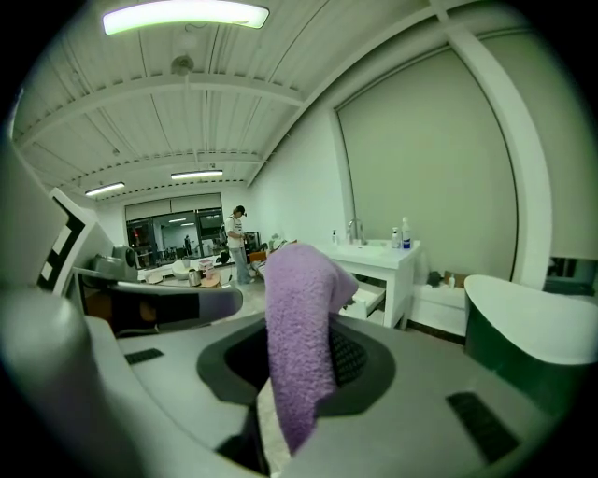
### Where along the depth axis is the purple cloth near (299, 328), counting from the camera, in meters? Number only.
0.075

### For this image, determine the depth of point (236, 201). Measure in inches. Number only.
175.6

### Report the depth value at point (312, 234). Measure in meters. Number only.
2.080

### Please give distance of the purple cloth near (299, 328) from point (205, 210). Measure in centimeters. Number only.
510.7

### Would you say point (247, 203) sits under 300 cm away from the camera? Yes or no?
no

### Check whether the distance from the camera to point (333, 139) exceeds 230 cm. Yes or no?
no

